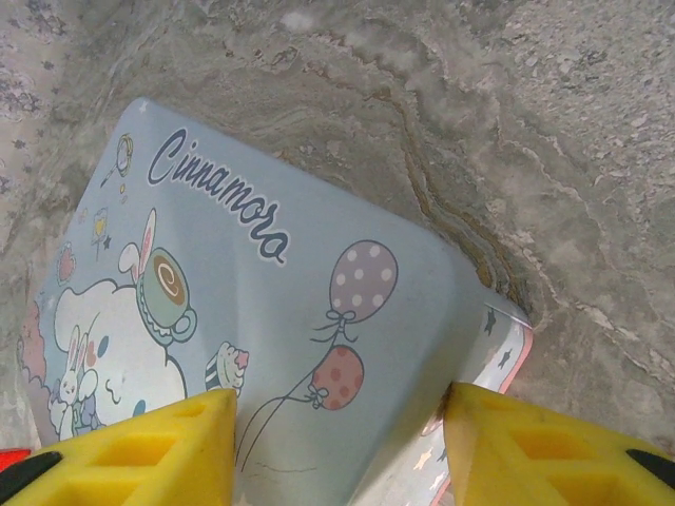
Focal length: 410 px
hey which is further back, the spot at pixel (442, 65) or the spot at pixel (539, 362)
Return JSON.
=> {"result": "spot at pixel (442, 65)"}
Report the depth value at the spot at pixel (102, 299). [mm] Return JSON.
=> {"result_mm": 141}
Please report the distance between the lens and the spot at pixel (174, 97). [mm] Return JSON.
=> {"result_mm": 322}
